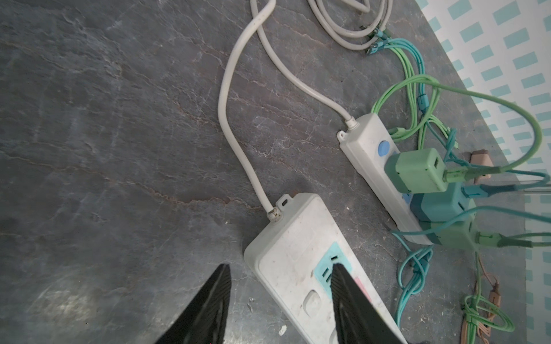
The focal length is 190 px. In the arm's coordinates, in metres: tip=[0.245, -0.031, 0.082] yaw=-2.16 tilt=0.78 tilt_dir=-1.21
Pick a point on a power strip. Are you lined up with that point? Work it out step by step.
Power strip: pixel (298, 226)
Going straight down, the gripper lands at: (231, 244)
Gap right in the image: about 0.045 m
Gap up in the image: about 0.013 m
Image right, in the arm's axes = (cos(yaw), sin(yaw)) = (cos(-2.16), sin(-2.16)) = (-0.556, -0.831)
Image up, in the arm's axes = (-sin(yaw), cos(yaw)) = (0.831, -0.556)
Move = gap right * image right + gap up * image up = 0.045 * (-0.556, -0.831) + 0.013 * (0.831, -0.556) = (-0.014, -0.045) m
New position = tip + move = (0.245, -0.031) + (-0.014, -0.045) = (0.231, -0.076) m
Distance to move = sqrt((-0.014)^2 + (-0.045)^2) = 0.047 m
Lined up (within 0.02 m)? 0.047 >= 0.02, so no
